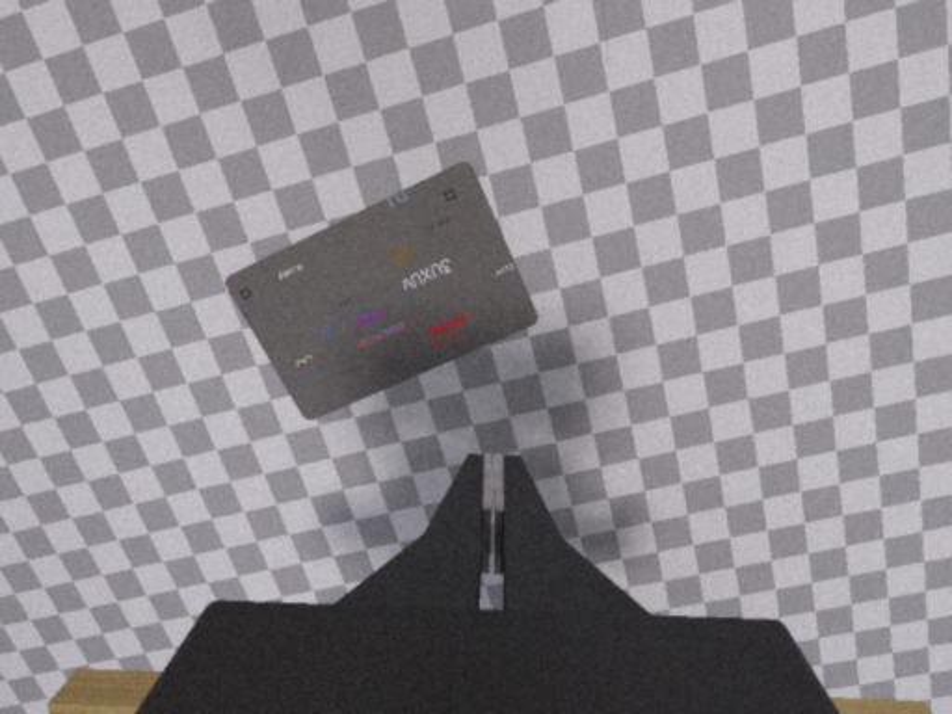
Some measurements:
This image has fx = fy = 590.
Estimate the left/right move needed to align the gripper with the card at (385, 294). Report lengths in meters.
Maybe 0.035 meters left.

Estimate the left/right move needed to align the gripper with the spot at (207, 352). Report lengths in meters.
Maybe 0.095 meters left.

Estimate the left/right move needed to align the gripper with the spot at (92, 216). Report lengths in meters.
Maybe 0.125 meters left.

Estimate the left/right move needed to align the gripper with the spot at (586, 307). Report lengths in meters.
Maybe 0.028 meters right.

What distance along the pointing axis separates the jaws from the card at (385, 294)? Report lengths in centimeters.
6.2 centimeters in the pointing direction.

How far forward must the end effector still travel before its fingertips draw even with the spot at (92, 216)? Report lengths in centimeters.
Something like 6.4 centimeters.

